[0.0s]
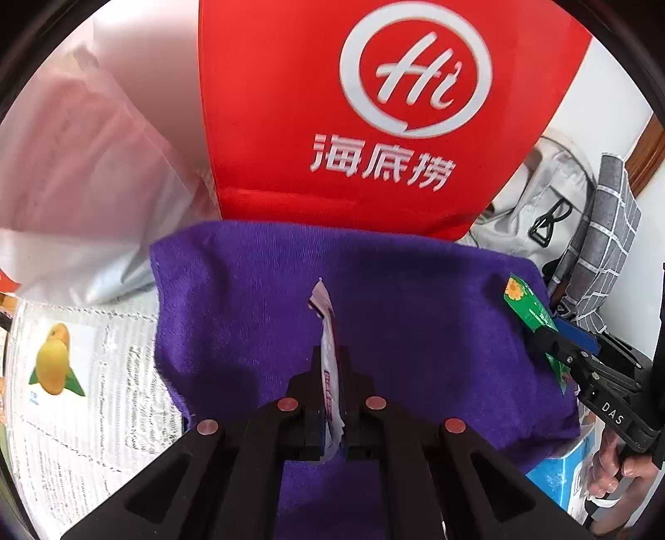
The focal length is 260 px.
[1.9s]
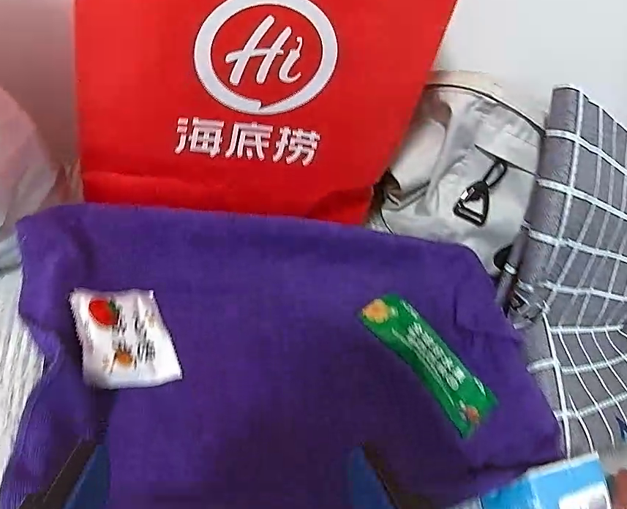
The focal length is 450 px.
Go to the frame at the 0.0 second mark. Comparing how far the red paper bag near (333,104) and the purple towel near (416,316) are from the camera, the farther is the purple towel.
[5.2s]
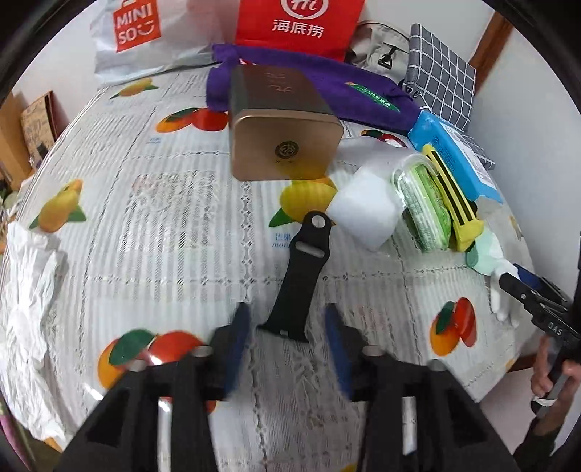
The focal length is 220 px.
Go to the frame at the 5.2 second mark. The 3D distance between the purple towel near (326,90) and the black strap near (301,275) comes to 228 millimeters.
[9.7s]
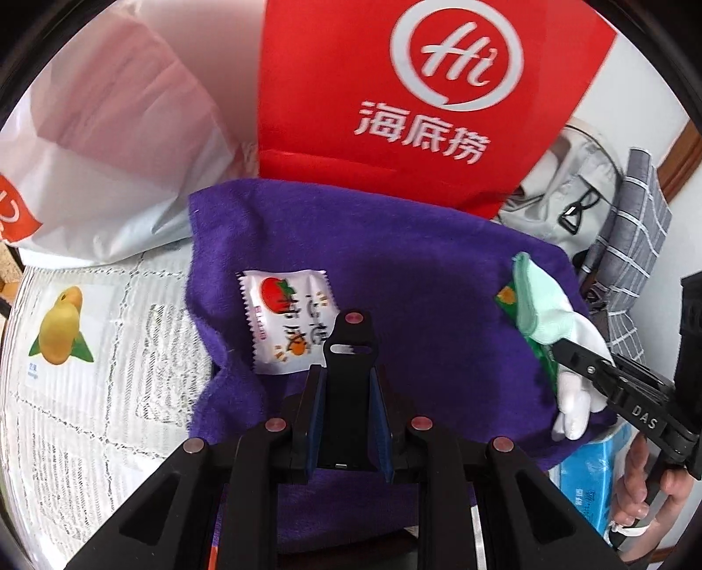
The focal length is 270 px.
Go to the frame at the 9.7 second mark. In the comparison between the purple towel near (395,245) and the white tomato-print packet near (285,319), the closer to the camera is the white tomato-print packet.
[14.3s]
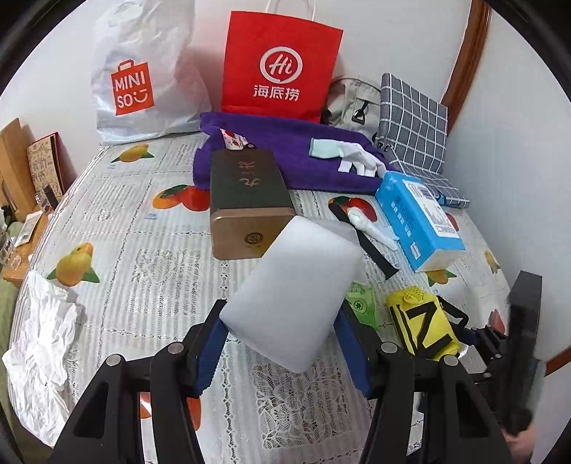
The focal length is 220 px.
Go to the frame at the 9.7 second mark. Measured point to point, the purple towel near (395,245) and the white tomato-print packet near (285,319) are 105 millimeters apart.
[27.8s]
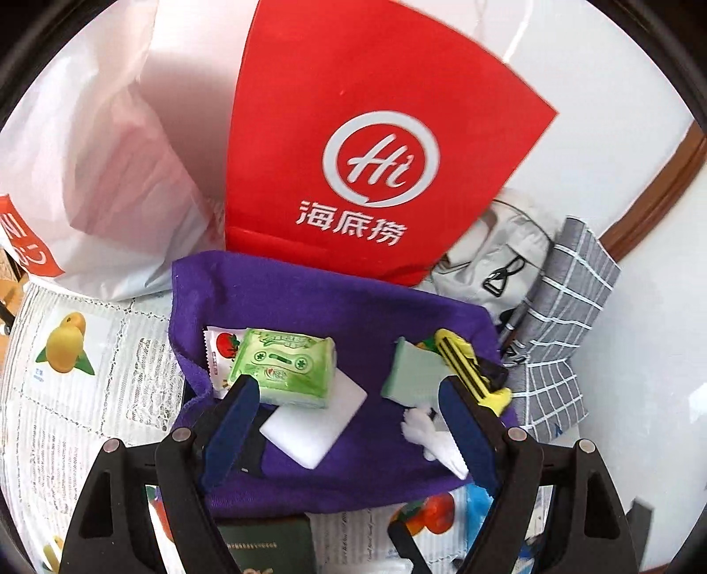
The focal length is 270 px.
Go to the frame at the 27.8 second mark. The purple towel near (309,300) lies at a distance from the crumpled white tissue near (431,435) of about 176 millimeters.
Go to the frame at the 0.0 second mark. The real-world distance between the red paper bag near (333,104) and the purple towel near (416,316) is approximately 164 millimeters.
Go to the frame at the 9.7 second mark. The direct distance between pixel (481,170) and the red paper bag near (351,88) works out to 120 millimeters.
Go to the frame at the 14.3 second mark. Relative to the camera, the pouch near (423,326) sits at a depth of 195 millimeters.
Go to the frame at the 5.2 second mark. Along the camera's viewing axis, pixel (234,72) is 158 millimeters out.
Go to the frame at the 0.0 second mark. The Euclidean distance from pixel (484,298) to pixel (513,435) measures 140 millimeters.
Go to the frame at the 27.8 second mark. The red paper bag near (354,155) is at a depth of 172 millimeters.
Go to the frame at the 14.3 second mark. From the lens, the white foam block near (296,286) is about 99 millimeters away.
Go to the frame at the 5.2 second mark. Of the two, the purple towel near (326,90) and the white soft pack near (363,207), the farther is the purple towel.
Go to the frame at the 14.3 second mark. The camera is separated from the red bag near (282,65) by 361 millimeters.
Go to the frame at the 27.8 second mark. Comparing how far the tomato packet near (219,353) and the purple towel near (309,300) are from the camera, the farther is the purple towel.
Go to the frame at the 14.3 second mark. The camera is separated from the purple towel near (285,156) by 384 millimeters.
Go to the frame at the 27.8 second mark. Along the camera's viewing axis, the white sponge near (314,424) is 190 millimeters out.
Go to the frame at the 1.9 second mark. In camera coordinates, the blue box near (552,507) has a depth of 215 millimeters.
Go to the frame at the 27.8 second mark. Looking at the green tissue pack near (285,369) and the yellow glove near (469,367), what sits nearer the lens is the green tissue pack.
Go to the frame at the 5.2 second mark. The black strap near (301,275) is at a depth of 144 millimeters.
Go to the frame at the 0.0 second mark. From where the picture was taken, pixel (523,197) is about 191 millimeters away.
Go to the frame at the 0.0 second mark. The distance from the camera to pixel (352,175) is 155 millimeters.
